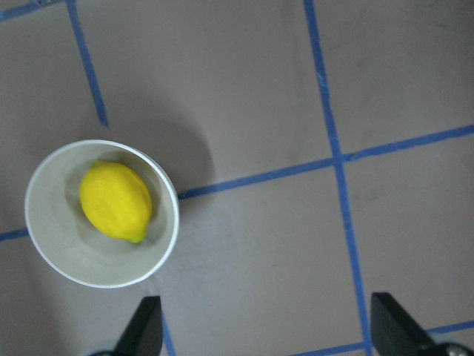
the bowl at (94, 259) ahead of fingertips along the gripper's axis: 20.9 centimeters
EE-frame delta to the lemon: 13.5 centimeters to the left, 2.0 centimeters up, 18.3 centimeters forward
the bowl sideways distance from gripper: 16.9 centimeters to the left
